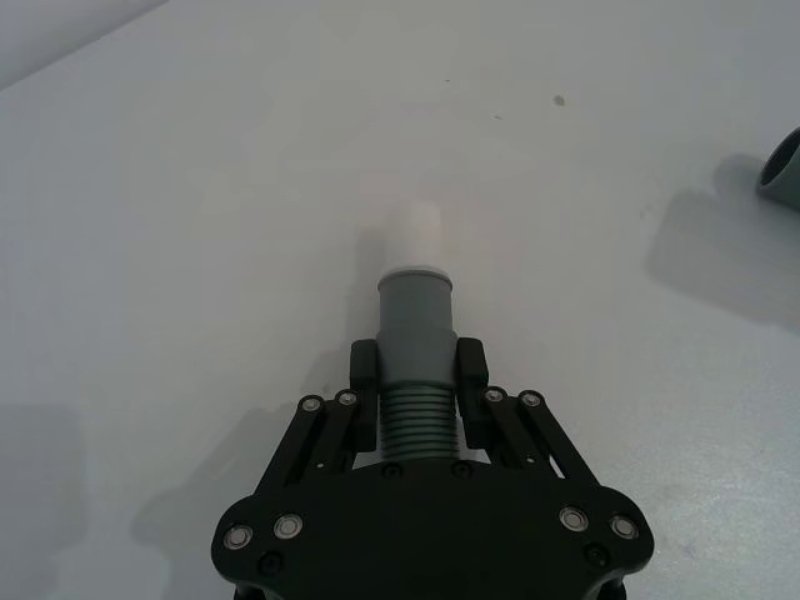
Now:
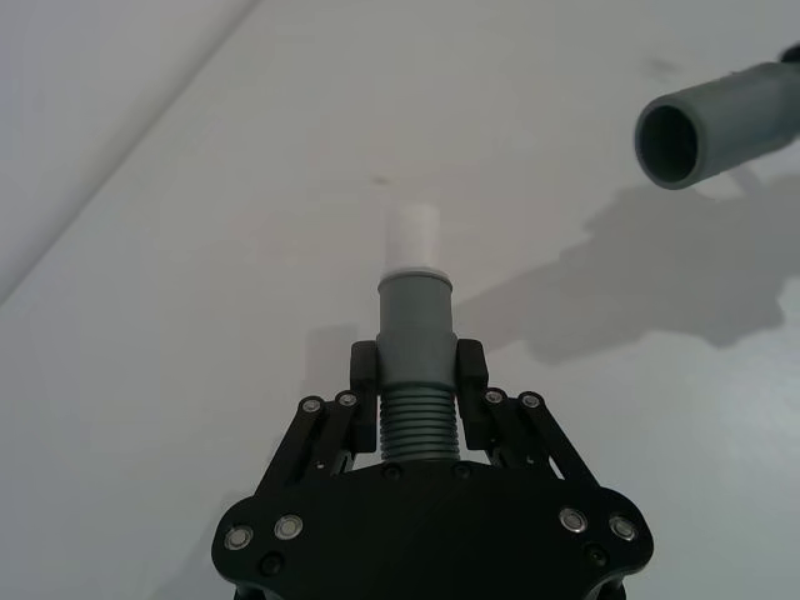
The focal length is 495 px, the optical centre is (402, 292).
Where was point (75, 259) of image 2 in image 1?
[98, 49]
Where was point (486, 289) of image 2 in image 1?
[616, 242]
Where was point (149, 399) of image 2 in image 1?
[156, 248]
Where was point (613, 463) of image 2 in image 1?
[734, 499]
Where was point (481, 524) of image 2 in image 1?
on the gripper
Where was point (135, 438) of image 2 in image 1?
[128, 290]
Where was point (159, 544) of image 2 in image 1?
[130, 431]
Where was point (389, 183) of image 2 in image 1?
[519, 79]
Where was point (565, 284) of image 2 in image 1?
[715, 266]
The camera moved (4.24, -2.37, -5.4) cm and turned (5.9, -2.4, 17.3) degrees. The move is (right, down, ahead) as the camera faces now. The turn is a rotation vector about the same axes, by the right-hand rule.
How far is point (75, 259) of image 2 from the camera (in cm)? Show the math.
Same point in image 1: (98, 49)
Lens distortion: small
Without the rotation = (98, 49) rotated by (-5.9, 2.4, -17.3) degrees = (88, 205)
Disparity in y = 205 - 259 = -54 px
Pixels from centre = 205 - 292 = -87 px
Depth = (focal length · move down - pixels from centre · move ahead) / disparity = (495 · (-2.37) - (-87) · (-5.4)) / (-54) = (-1173.15 - 469.8) / (-54) = -1642.95 / (-54) = 30.4 cm
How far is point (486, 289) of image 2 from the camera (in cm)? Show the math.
Same point in image 1: (616, 242)
Lens distortion: small
Without the rotation = (616, 242) rotated by (-5.9, 2.4, -17.3) degrees = (621, 227)
Disparity in x = 621 - 486 = 135 px
Pixels from centre = 621 - 402 = 219 px
Depth = (focal length · move right - pixels from centre · move ahead) / disparity = (495 · 4.24 - 219 · (-5.4)) / 135 = (2098.8 - (-1182.6)) / 135 = 3281.4 / 135 = 24.3 cm
